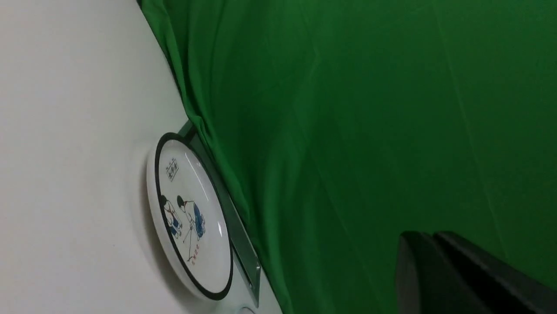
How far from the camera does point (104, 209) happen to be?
1.008ft

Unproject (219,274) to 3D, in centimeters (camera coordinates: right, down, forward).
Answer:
(-6.9, 13.0, 45.3)

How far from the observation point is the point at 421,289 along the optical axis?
0.304 ft

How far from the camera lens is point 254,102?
0.628m

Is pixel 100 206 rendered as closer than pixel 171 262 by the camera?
Yes

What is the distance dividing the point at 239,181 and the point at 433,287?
0.588 m

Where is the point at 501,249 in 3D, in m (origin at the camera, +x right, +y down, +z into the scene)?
(0.422, 0.168, 0.754)

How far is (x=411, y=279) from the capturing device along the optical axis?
10.3cm

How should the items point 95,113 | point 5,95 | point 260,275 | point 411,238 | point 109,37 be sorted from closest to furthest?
point 411,238
point 5,95
point 95,113
point 109,37
point 260,275

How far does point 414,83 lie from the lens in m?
0.637

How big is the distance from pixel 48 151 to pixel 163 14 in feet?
1.199

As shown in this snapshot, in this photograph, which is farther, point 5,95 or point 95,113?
point 95,113

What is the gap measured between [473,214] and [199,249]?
0.523 meters

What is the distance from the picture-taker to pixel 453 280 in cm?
9.2

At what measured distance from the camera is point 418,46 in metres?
0.618

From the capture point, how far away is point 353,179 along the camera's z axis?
68.8 centimetres

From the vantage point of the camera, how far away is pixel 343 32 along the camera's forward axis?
60.4 cm

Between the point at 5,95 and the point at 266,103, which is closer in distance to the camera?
the point at 5,95

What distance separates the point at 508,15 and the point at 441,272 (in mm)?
651

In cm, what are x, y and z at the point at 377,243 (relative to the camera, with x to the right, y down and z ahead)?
(18.4, 15.2, 73.6)

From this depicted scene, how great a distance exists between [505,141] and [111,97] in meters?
0.625

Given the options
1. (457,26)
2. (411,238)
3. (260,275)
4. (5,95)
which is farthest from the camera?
(260,275)

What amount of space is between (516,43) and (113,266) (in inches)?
25.58
